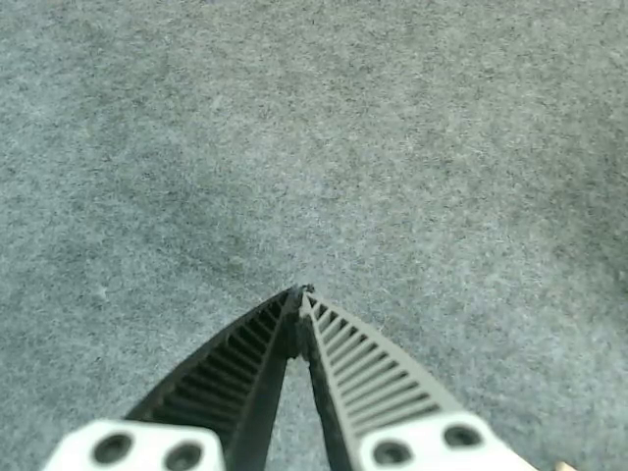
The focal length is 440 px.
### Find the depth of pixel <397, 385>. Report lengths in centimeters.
9.0 centimeters

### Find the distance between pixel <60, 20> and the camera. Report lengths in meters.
0.243 meters

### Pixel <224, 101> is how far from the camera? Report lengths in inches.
9.1 inches

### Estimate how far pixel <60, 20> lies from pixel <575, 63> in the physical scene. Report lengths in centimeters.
29.1 centimeters

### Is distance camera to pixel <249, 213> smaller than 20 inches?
Yep

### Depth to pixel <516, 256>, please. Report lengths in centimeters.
21.1 centimeters

